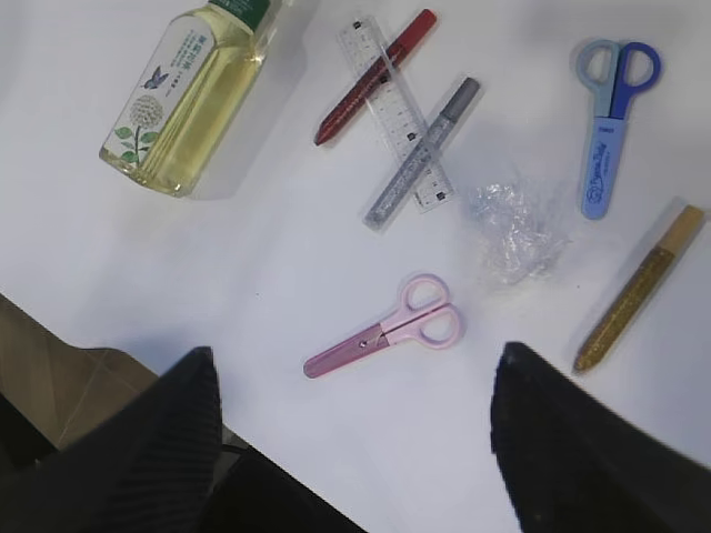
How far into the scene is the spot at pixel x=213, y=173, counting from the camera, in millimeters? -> 463
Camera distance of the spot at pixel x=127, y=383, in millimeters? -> 1335
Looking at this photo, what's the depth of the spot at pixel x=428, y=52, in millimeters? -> 421
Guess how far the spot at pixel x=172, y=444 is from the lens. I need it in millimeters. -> 92
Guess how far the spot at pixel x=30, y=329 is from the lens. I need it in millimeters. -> 1434
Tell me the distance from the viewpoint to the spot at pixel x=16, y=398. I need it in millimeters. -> 1430
